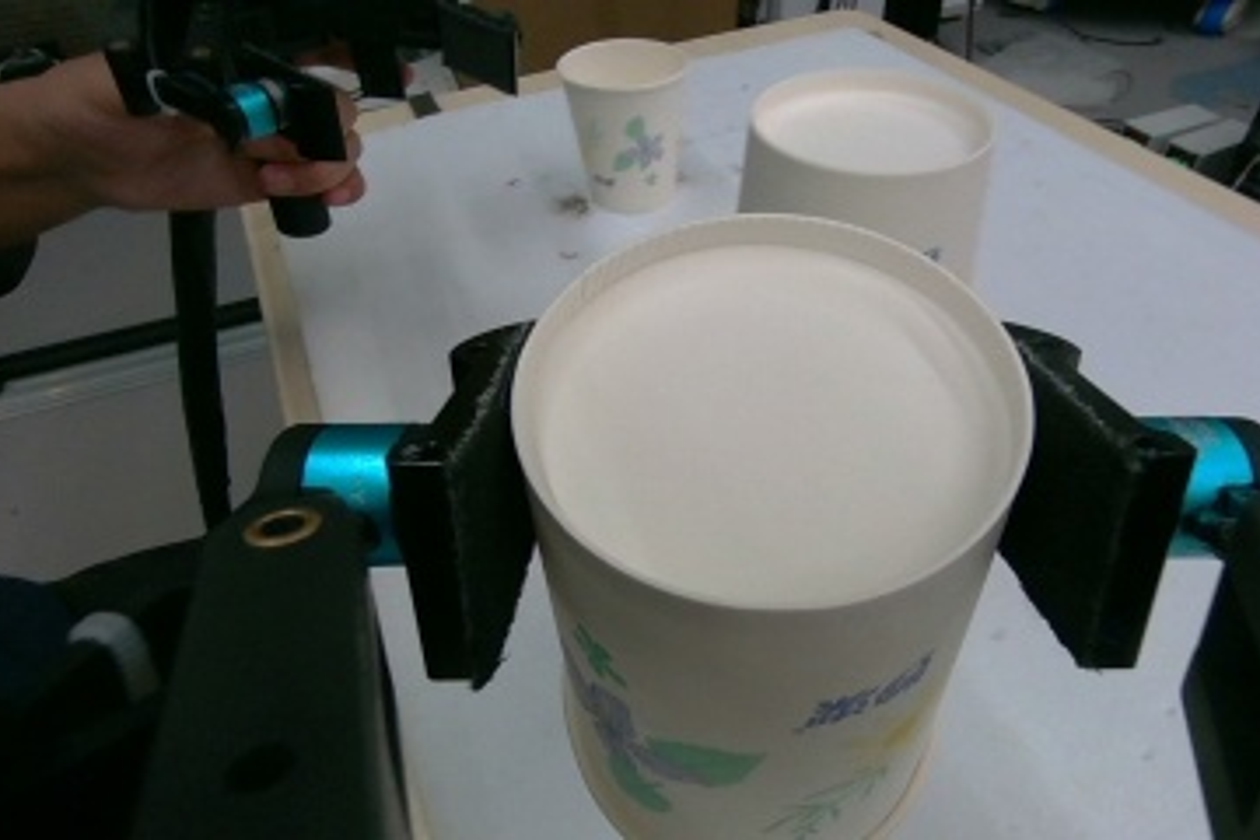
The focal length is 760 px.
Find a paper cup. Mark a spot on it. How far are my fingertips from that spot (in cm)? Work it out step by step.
Where the fingertips would meet: at (756, 463), depth ≈ 11.2 cm
Paper cup: at (869, 141), depth ≈ 15.9 cm
Forward = object depth - fingertip depth = 15.9 - 11.2 = 4.7 cm
Right of the fingertips ≈ 2.7 cm
Down from the fingertips ≈ -6.5 cm
Total distance = sqrt(forward^2 + right^2 + down^2) = sqrt(4.7^2 + 2.7^2 + (-6.5)^2) = 8.5 cm
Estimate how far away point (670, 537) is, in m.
0.08
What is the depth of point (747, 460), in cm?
8.4
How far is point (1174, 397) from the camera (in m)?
0.34
